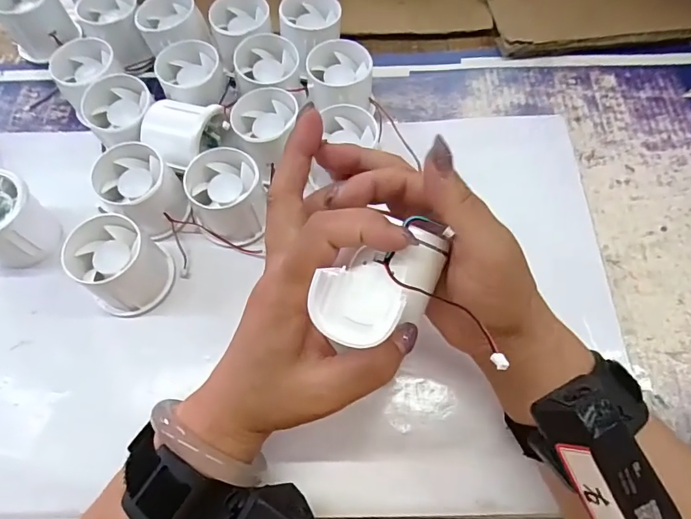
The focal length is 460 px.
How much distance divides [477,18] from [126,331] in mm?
404

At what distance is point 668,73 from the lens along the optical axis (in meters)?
0.403

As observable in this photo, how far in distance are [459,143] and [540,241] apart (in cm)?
10.2

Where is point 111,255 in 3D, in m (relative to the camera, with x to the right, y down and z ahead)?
(-0.158, -0.003, 0.312)

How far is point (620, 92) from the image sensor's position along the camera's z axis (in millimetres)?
395

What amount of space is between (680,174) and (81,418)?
0.474 meters

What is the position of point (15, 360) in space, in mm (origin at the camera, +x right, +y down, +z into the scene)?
(-226, 69, 317)

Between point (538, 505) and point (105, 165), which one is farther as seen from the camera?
point (105, 165)

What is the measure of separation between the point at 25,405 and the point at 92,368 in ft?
0.147

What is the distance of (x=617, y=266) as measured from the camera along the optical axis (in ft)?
1.088

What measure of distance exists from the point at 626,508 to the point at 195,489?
19.2cm

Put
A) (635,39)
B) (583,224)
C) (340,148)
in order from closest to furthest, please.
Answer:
(340,148), (583,224), (635,39)

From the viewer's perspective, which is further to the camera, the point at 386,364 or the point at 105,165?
the point at 105,165

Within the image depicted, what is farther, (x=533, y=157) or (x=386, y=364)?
(x=533, y=157)

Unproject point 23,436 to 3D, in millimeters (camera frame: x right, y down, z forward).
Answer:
(-209, 115, 299)

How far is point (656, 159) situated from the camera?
367 millimetres

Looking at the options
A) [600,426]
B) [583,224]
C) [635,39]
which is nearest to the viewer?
[600,426]

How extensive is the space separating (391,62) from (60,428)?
0.388 metres

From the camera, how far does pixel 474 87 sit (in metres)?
0.404

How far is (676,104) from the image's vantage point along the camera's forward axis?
388 mm

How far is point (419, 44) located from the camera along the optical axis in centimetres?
43.0

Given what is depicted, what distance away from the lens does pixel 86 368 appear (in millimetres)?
319

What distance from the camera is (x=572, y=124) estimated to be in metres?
0.383
